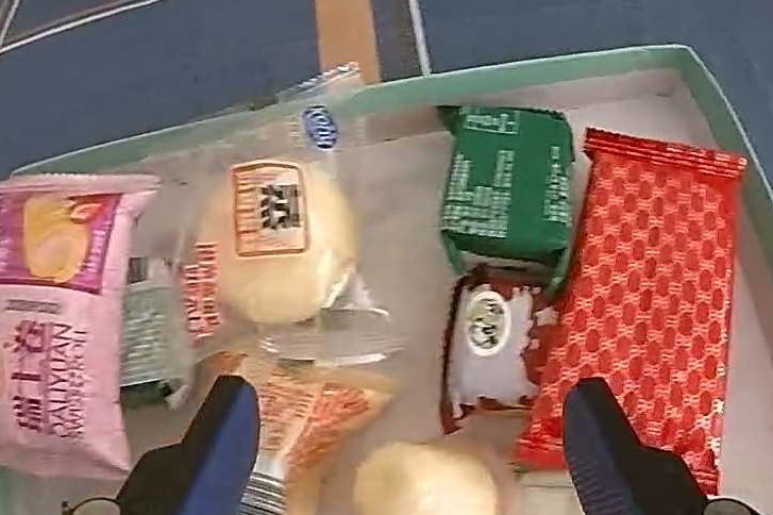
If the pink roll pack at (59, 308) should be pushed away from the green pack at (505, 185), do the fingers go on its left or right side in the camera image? Right
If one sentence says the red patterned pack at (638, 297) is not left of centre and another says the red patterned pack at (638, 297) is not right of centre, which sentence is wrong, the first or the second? The second
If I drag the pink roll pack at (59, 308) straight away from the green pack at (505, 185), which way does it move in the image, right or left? Left
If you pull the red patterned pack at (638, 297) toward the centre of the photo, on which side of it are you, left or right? Left
